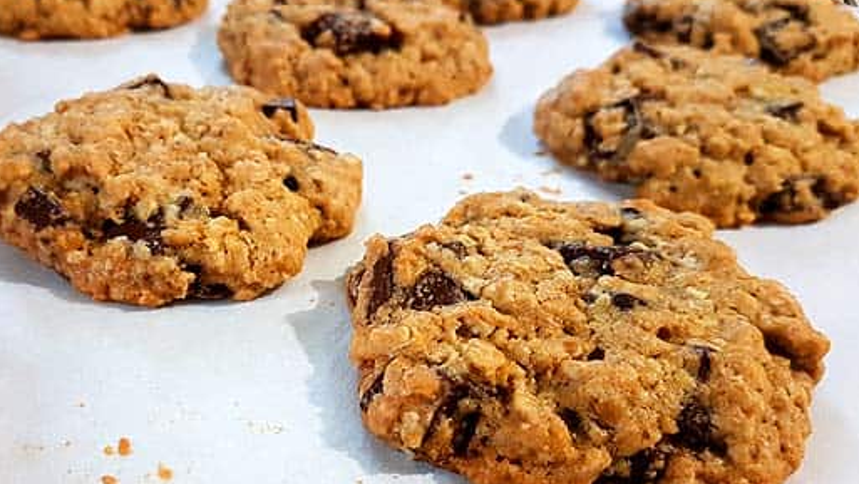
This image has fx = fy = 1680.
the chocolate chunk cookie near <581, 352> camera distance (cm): 23
